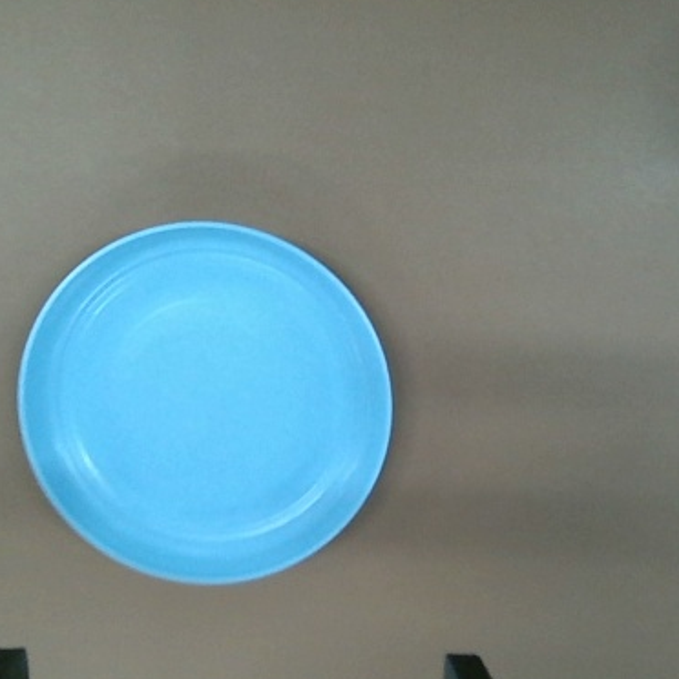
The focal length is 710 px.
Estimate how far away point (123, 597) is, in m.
0.429
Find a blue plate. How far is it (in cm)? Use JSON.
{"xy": [205, 384], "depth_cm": 39.2}
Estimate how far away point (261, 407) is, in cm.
39.5
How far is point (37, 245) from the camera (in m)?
0.380
